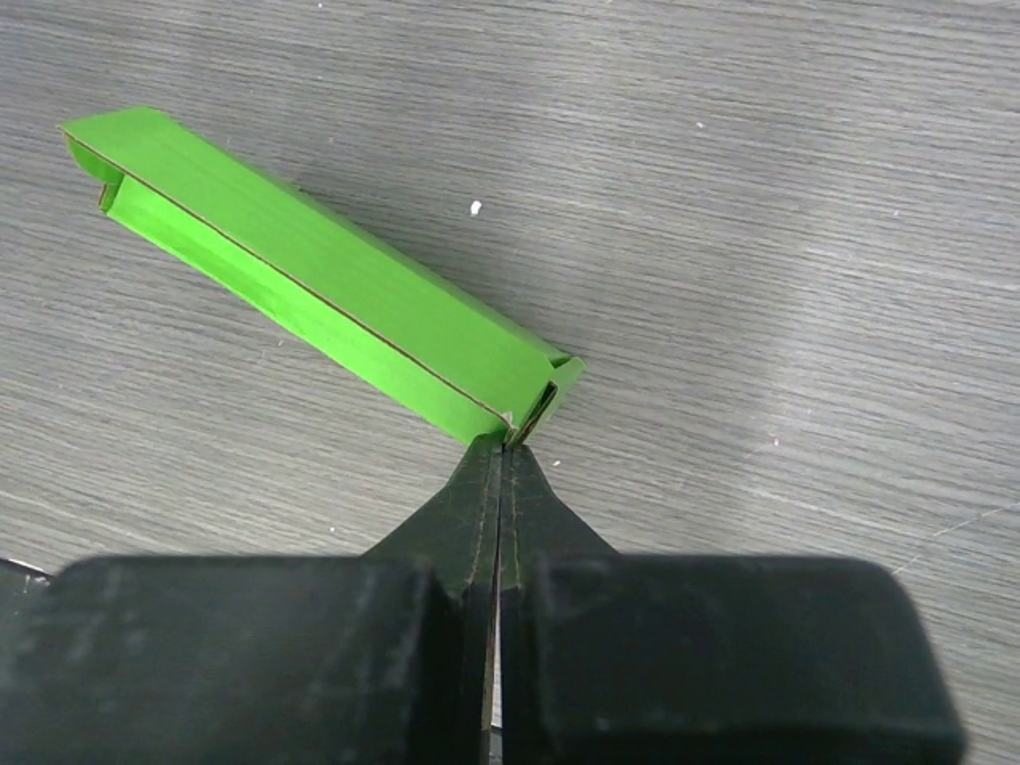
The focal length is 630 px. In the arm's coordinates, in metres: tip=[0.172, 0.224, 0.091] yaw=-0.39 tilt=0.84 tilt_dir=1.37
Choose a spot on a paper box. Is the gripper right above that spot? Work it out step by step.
Paper box: pixel (373, 309)
Going straight down, the gripper lands at: (547, 420)
Error right in the image ≈ -0.027 m
Error up in the image ≈ 0.033 m
Image right, in the arm's axes = (cos(yaw), sin(yaw)) = (cos(-0.39), sin(-0.39)) = (0.925, -0.380)
Image up, in the arm's axes = (-sin(yaw), cos(yaw)) = (0.380, 0.925)
Move = error right × image right + error up × image up = -0.027 × (0.925, -0.380) + 0.033 × (0.380, 0.925) = (-0.012, 0.041) m
Target = tip + move = (0.172, 0.224) + (-0.012, 0.041) = (0.160, 0.265) m
Length of the move = √((-0.012)² + 0.041²) = 0.043 m
Lined up (within 0.02 m)? 0.043 ≥ 0.02, so no
